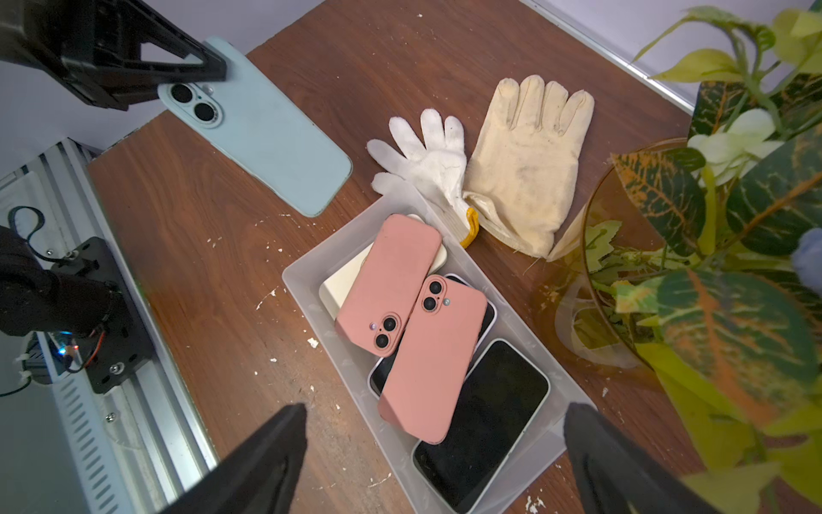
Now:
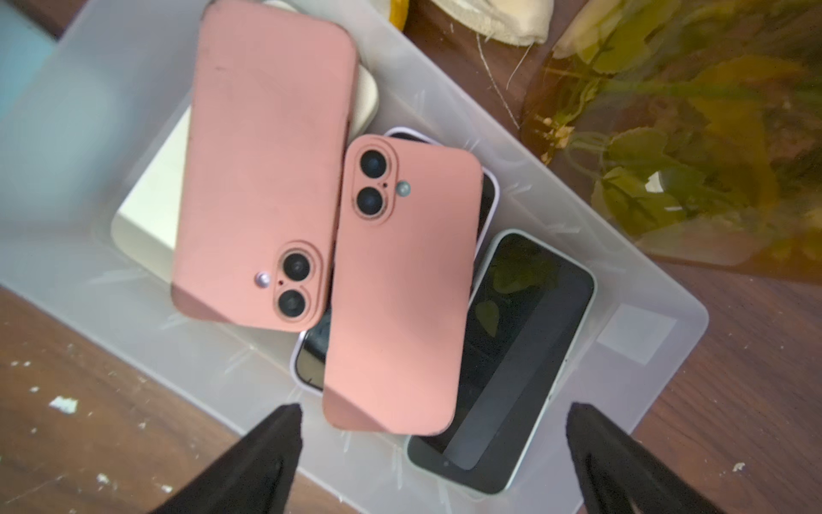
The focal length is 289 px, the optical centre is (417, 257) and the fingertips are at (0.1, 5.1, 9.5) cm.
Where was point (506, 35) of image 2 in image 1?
[526, 251]
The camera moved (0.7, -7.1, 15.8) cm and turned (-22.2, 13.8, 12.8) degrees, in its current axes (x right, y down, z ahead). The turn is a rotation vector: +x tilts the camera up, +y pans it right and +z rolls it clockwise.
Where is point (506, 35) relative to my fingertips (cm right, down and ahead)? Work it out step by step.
Match in image 1: (526, 251)
Lens distortion: small, but non-square pixels can throw off triangulation
Estimated depth ~ 18.1 cm
Right of the camera ~ 5.6 cm
Down from the camera ~ -13.0 cm
Offset = (right, down, depth) - fingertips = (5.6, -13.0, 18.1) - (0.1, 5.1, 9.5) = (5.5, -18.1, 8.6) cm
Between the fingers? no
